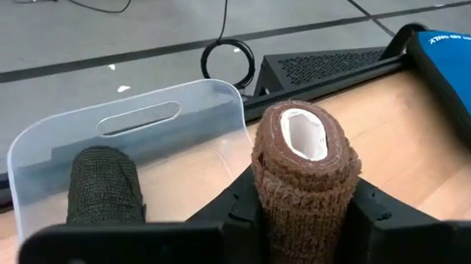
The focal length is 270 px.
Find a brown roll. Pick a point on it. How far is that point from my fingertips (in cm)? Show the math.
Where the fingertips would meet: pixel (292, 164), depth: about 11.0 cm
Brown roll: pixel (304, 186), depth: about 6.6 cm
Forward = object depth - fingertip depth = 6.6 - 11.0 = -4.4 cm
Right of the fingertips: about -0.1 cm
Down from the fingertips: about -0.2 cm
Distance = sqrt(forward^2 + right^2 + down^2) = sqrt((-4.4)^2 + (-0.1)^2 + (-0.2)^2) = 4.4 cm
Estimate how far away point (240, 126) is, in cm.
21.4
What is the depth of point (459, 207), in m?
0.283
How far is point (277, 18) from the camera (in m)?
2.163
